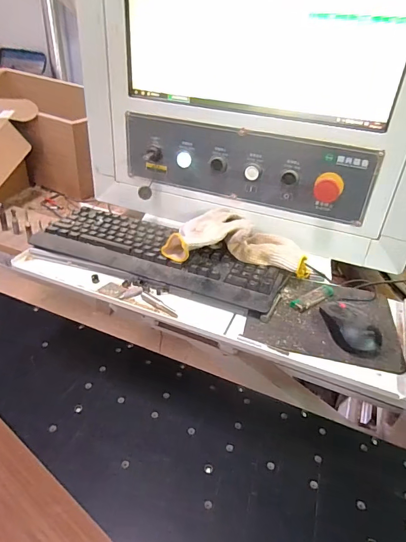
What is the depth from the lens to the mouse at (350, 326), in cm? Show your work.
Edges: (324, 303), (376, 355)
True size across the line of sight ≈ 10.7 cm
Size in the image = √((376 - 324)² + (355 - 303)²) = 74 px
Focal length ≈ 370 px
Distance from the camera = focal length × true size / size in the image = 370 × 10.7 / 74 = 53.5 cm
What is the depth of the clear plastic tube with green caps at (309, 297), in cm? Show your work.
Edges: (292, 308), (332, 287)
True size across the line of sight ≈ 7.4 cm
Size in the image = √((332 - 292)² + (308 - 287)²) = 45 px
Distance from the camera = focal length × true size / size in the image = 370 × 7.4 / 45 = 60.8 cm
